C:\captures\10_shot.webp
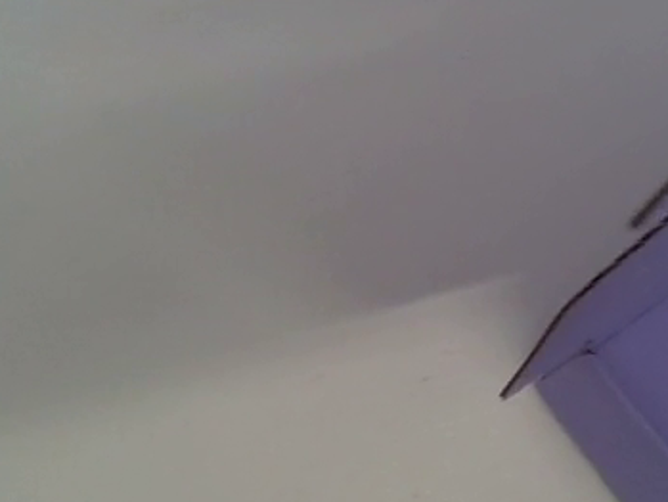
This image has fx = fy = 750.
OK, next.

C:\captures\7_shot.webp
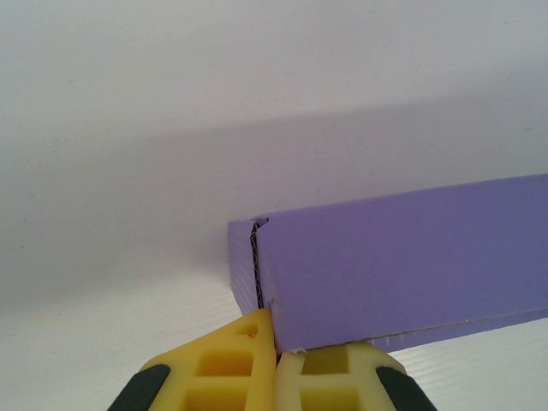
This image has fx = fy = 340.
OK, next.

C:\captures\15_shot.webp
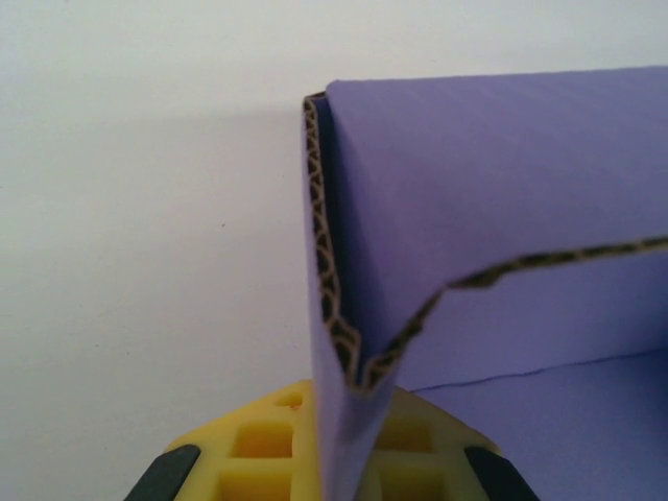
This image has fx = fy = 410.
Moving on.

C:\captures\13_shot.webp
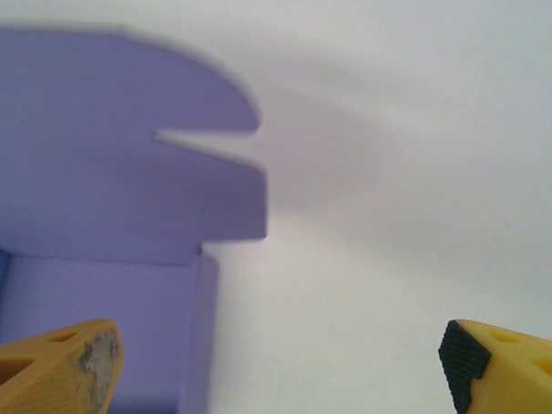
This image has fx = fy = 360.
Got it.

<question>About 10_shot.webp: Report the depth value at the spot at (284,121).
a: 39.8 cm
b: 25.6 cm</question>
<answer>b</answer>
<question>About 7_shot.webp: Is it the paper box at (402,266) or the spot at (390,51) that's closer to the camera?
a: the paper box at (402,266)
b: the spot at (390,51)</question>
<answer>a</answer>
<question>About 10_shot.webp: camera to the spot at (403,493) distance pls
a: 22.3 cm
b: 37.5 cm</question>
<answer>a</answer>
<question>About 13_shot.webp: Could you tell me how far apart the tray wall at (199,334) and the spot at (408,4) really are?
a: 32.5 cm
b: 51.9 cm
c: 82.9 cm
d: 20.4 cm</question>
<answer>a</answer>
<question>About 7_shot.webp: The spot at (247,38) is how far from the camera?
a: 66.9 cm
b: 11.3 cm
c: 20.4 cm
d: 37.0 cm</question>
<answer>c</answer>
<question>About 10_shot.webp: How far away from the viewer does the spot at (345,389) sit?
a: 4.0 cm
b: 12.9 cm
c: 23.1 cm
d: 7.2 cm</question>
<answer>c</answer>
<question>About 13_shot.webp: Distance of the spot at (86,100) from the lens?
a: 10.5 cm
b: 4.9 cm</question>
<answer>a</answer>
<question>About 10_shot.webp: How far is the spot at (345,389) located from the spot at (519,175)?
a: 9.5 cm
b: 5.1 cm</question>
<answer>a</answer>
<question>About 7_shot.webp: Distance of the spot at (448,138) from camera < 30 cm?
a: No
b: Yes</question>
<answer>b</answer>
